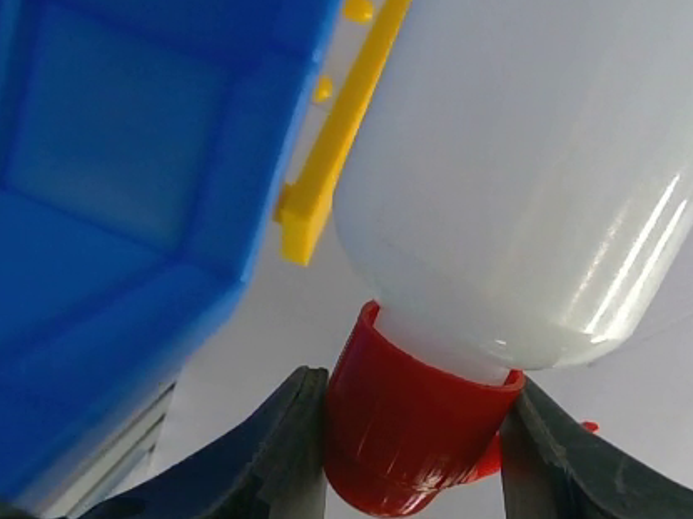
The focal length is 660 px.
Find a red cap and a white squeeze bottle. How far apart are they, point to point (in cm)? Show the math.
Red cap: pixel (409, 426), depth ~ 11.3 cm
White squeeze bottle: pixel (590, 50), depth ~ 8.5 cm
Difference across the image ~ 5.9 cm
Depth difference = 11.3 - 8.5 = 2.8 cm
Straight-line distance = sqrt(difference across the image**2 + depth difference**2) = sqrt(5.9**2 + 2.8**2) = 6.5 cm
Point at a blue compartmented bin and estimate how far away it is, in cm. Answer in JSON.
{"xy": [104, 64], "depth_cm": 16.0}
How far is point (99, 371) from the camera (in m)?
0.12
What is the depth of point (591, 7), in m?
0.08
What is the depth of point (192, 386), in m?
0.53
